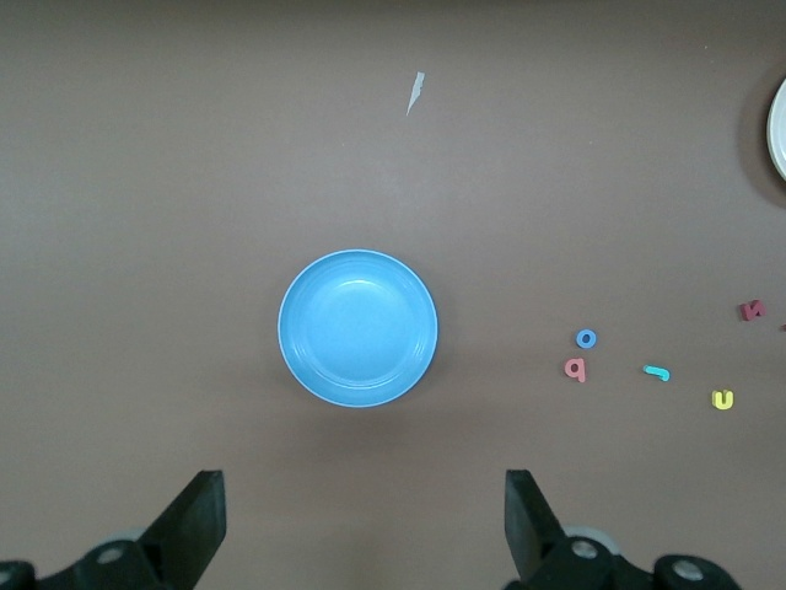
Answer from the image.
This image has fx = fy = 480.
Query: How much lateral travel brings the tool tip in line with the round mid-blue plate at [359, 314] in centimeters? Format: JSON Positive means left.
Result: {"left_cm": 3.8}
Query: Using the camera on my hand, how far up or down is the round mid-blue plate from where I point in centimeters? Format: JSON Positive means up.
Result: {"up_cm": 0.6}
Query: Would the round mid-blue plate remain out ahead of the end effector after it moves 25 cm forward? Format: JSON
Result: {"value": true}
